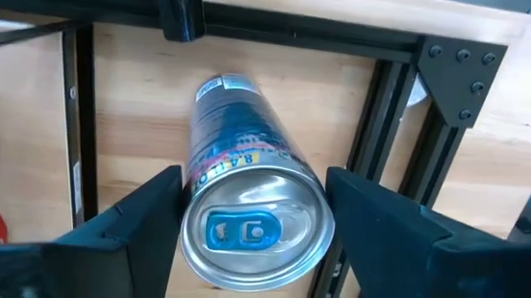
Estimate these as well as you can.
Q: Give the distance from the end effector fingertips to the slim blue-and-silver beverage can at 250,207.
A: 0.014 m
